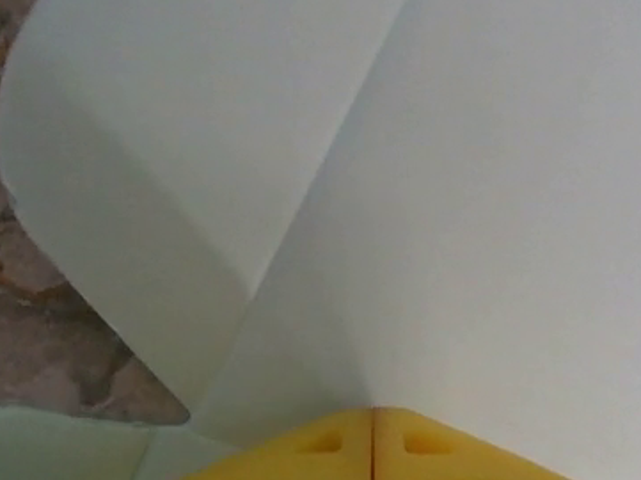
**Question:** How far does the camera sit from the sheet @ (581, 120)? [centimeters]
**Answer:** 10 cm

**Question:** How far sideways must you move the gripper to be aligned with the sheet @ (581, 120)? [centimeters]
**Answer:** 3 cm to the right

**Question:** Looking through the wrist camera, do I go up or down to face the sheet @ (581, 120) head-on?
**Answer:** up

